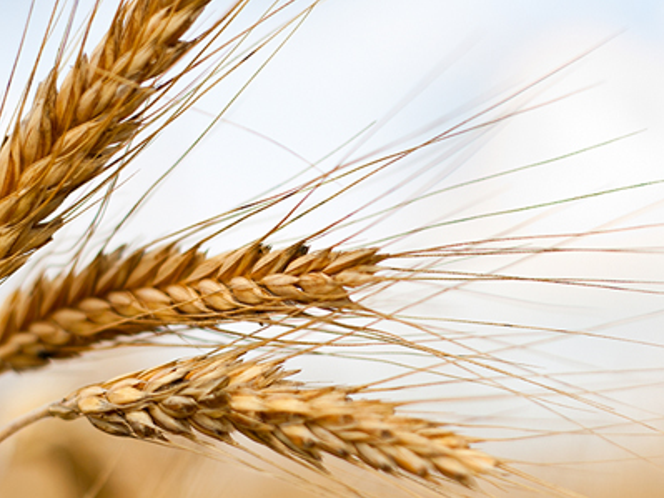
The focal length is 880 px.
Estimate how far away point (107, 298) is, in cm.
19.4
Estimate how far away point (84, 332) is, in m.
0.192
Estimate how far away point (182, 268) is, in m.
0.190
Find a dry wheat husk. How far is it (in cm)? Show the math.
Position in the image: (275, 418)
Edges: (59, 402), (498, 462)
Span in the image = sqrt((498 - 59)^2 + (462 - 402)^2) = 443 px
Real span: about 8.0 cm
Distance from the camera = focal length * real span / span in the image = 880 * 8.0 / 443 = 15.9 cm
